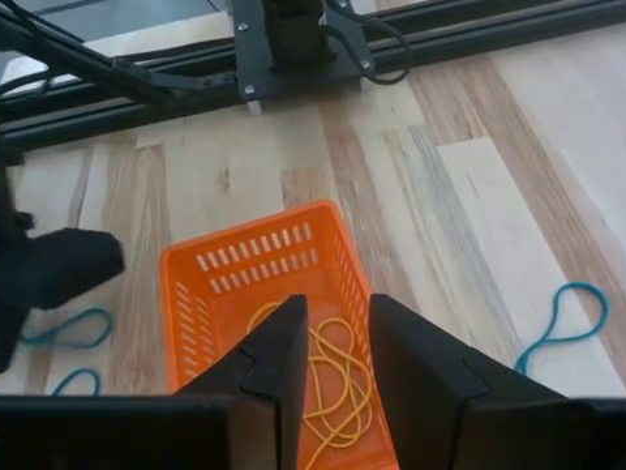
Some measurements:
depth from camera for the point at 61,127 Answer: Estimated at 0.411 metres.
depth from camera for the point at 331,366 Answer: Estimated at 0.258 metres.
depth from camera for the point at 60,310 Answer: Estimated at 0.310 metres.
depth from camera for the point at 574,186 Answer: Estimated at 0.315 metres.
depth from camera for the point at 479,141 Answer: Estimated at 0.349 metres.
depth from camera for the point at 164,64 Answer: Estimated at 0.445 metres.
